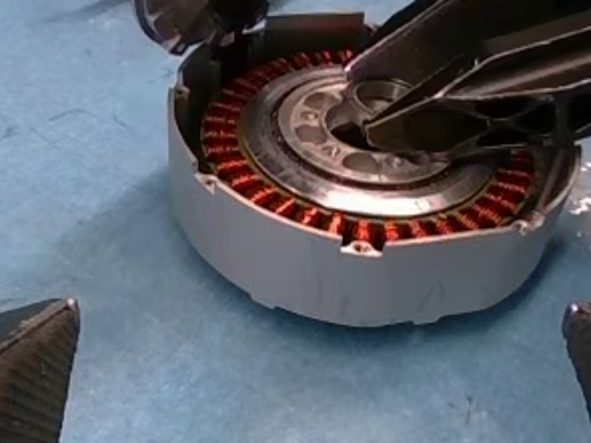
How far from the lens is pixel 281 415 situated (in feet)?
0.50

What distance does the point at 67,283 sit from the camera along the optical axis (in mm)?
172

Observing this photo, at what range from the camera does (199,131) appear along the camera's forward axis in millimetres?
182

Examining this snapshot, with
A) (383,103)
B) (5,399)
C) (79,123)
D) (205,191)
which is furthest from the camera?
(79,123)

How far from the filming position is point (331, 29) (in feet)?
0.69

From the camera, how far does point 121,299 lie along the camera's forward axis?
0.17 metres

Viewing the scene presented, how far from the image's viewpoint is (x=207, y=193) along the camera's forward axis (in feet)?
0.52

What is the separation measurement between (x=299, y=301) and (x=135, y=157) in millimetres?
74

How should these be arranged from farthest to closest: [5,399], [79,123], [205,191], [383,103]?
1. [79,123]
2. [383,103]
3. [205,191]
4. [5,399]

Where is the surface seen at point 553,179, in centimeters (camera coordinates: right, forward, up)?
(5.5, 17.0, 0.9)

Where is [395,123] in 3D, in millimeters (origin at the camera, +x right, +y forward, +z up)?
(21, 168, 20)

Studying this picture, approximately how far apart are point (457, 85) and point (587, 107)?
1.02 inches

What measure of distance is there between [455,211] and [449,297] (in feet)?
0.06

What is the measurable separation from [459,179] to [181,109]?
0.207 feet

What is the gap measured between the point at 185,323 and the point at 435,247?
5.6 centimetres

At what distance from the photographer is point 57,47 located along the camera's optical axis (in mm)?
245

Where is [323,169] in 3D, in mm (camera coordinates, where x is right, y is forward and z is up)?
(6, 170, 11)

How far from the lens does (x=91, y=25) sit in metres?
0.26

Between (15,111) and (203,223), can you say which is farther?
(15,111)

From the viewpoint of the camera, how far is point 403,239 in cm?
15.8

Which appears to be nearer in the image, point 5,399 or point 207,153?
point 5,399

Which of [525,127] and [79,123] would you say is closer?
[525,127]

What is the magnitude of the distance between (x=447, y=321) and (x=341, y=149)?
0.04 m
